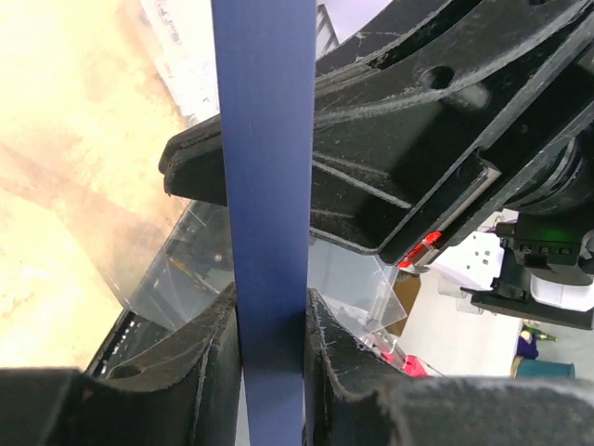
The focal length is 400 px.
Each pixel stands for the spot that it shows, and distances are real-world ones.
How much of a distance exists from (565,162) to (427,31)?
3.40 inches

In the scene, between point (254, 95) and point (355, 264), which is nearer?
point (254, 95)

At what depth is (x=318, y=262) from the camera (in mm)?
615

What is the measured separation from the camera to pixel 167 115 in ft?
1.273

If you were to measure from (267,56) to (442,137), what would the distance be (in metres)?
0.071

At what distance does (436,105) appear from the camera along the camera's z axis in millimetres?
125

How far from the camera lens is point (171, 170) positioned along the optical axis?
109 millimetres

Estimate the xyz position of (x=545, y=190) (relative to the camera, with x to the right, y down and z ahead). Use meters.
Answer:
(0.108, -0.014, 0.172)

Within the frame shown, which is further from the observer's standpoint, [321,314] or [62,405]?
[321,314]

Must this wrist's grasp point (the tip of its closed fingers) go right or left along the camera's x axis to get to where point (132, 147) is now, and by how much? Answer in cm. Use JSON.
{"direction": "left", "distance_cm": 14.2}

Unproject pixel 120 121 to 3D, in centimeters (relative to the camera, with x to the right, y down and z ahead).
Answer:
(-15.5, -8.9, 34.9)

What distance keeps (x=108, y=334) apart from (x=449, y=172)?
1.141 ft

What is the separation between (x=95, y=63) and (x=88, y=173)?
8.9 cm

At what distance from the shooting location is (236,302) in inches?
4.50

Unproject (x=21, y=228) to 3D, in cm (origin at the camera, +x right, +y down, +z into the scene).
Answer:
(-20.6, 0.4, 29.6)

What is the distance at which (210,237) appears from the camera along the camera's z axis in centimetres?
45.0

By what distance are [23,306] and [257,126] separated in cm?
30.6

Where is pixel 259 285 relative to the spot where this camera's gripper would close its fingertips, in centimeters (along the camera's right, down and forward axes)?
(-0.2, -0.8, -3.8)

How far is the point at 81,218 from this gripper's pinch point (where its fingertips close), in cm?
25.3

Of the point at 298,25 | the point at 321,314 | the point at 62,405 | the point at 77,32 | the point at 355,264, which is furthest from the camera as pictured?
the point at 355,264

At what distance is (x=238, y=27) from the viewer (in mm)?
80

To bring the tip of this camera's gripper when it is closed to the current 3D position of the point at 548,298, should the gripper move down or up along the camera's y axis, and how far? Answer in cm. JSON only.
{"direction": "down", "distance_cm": 4.8}

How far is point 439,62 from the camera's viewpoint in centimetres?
11.1

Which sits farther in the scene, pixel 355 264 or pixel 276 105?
pixel 355 264

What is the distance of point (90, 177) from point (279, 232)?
29.0 centimetres

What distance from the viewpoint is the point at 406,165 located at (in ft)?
0.452

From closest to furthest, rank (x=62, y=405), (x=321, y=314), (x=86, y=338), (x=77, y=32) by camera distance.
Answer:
(x=62, y=405)
(x=321, y=314)
(x=77, y=32)
(x=86, y=338)
